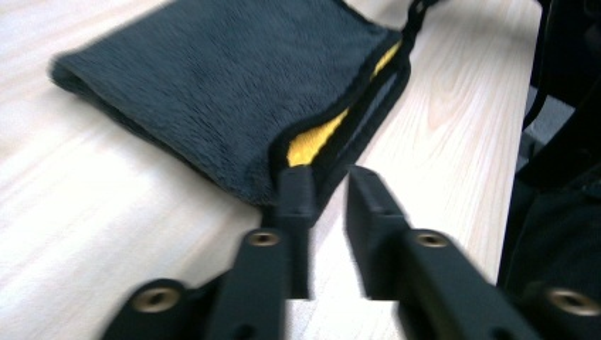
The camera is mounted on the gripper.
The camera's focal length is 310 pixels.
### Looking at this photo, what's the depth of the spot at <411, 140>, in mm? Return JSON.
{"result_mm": 222}

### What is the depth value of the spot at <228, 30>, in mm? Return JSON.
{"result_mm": 217}

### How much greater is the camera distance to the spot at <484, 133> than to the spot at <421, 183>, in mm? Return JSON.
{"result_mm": 46}

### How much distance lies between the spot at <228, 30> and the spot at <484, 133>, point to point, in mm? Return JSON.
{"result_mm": 214}

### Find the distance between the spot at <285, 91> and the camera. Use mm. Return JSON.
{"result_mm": 199}

